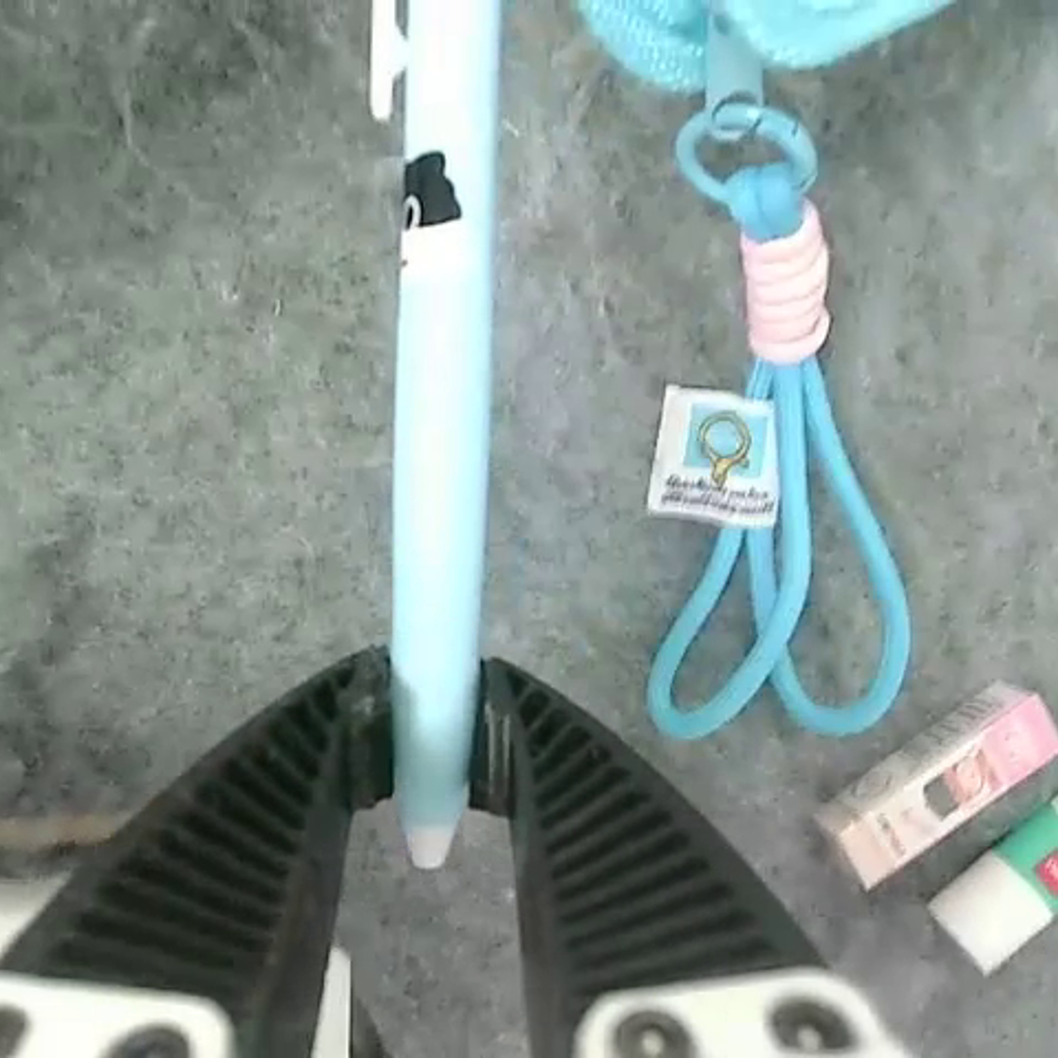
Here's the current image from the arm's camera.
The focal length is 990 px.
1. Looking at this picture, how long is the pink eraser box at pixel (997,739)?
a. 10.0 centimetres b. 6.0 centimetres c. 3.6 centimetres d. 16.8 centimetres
b. 6.0 centimetres
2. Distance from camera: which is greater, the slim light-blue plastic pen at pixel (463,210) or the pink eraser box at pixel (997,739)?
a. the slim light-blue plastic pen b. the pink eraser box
b. the pink eraser box
